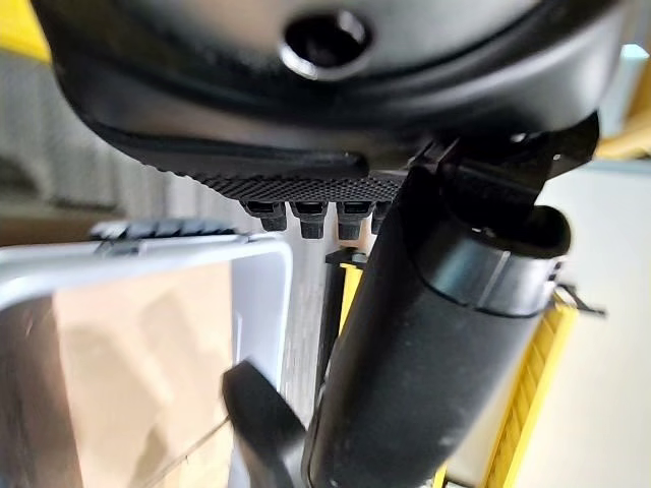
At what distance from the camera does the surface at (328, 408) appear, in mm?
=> 93 millimetres
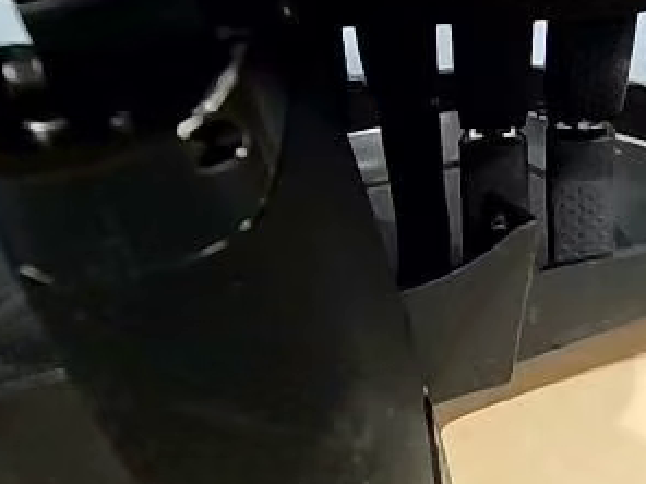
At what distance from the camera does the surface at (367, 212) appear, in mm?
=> 68 millimetres
